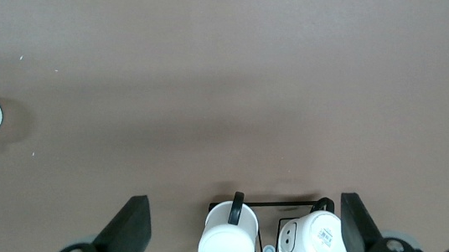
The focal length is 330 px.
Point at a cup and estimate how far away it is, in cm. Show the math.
Position in the image: (227, 243)
Opposite edges: (203, 231), (255, 238)
Size in pixels = √((255 − 203)² + (238 − 231)²) = 52 px
True size ≈ 8.1 cm
Depth = focal length × true size / size in pixels = 330 × 8.1 / 52 = 51.4 cm
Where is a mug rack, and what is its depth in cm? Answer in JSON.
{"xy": [281, 203], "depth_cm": 63.1}
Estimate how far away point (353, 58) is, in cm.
59.9
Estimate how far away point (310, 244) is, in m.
0.477
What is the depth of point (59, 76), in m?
0.595
